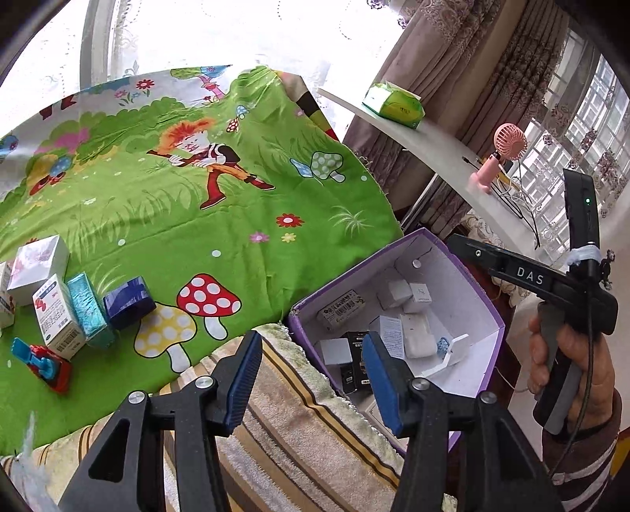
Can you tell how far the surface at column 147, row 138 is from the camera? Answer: About 33.3 centimetres.
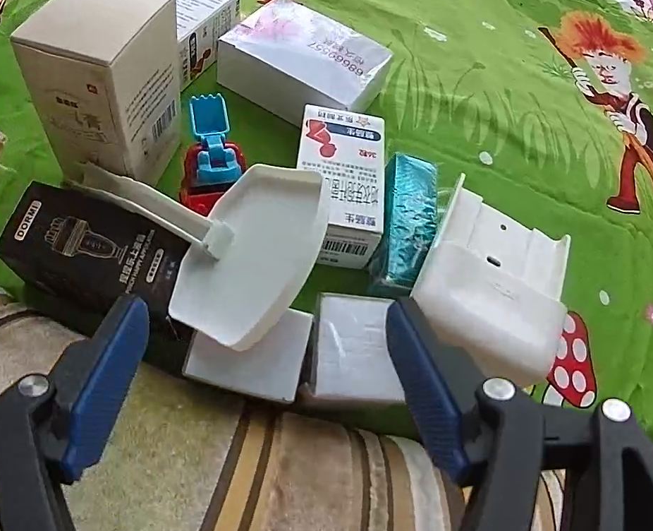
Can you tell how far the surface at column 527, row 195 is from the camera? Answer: About 26.0 centimetres.
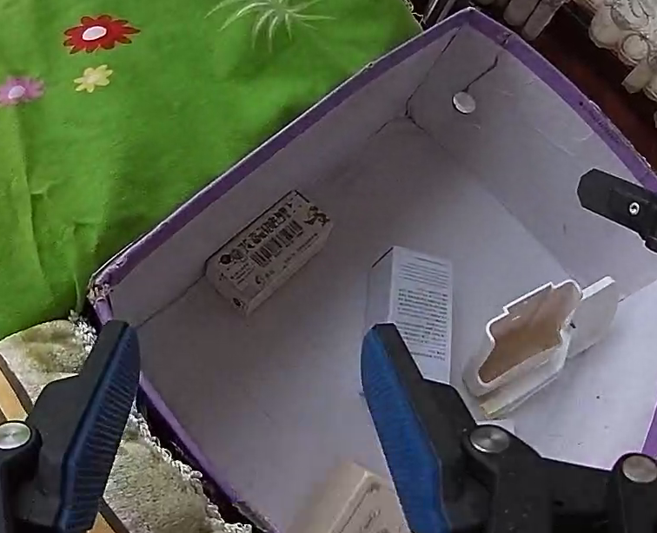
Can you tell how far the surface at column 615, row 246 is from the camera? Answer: About 36.3 centimetres.
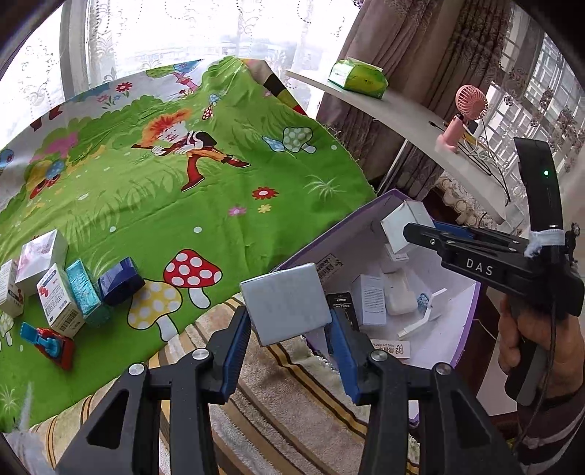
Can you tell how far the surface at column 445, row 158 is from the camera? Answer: About 33.6 centimetres.
